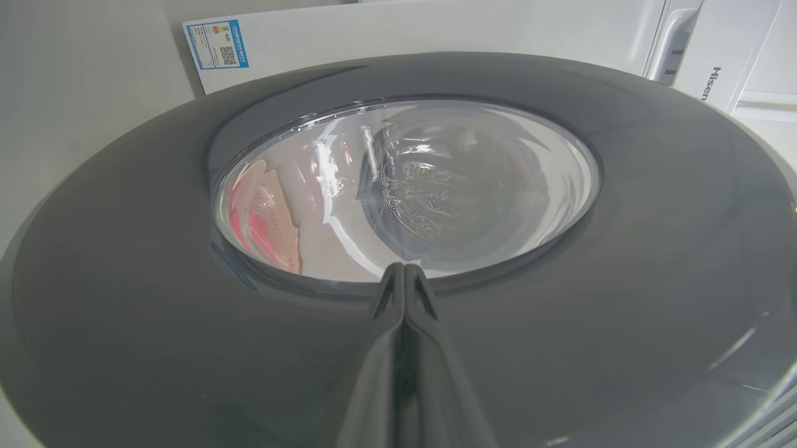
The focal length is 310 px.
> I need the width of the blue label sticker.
67 millimetres or so.
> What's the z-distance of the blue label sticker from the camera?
470 millimetres.
